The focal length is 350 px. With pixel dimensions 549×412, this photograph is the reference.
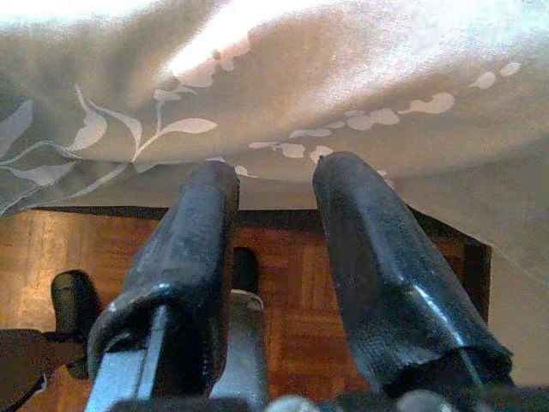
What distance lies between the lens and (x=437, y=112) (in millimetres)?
148

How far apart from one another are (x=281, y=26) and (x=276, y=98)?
0.112 feet

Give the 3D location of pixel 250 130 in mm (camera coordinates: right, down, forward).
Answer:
(-11, -36, 174)

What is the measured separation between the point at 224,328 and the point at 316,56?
0.374ft

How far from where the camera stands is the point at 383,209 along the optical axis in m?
0.068

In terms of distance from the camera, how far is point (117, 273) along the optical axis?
2.121ft

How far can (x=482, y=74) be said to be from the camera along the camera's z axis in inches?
5.07

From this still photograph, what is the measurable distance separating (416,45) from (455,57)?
0.049ft

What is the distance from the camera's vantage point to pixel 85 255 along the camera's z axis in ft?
2.130

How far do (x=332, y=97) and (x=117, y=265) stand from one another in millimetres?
609

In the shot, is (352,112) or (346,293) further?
(352,112)

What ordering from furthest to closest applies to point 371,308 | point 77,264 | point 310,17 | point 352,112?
point 77,264
point 352,112
point 310,17
point 371,308

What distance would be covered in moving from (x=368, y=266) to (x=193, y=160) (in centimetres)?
14.9

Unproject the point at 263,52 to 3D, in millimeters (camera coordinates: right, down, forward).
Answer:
(-3, -60, 138)

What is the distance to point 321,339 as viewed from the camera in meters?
0.686

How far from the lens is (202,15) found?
5.01 inches

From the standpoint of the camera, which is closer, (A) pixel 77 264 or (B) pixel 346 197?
(B) pixel 346 197

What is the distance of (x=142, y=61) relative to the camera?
0.464 ft

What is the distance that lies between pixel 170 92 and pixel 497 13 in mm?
133

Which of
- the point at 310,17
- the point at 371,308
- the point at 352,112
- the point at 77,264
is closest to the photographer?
the point at 371,308

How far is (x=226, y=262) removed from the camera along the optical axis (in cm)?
6.5

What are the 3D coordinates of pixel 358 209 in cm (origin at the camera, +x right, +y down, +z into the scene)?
(1.7, 0.2, 6.9)

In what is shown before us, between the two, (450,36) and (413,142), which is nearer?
(450,36)
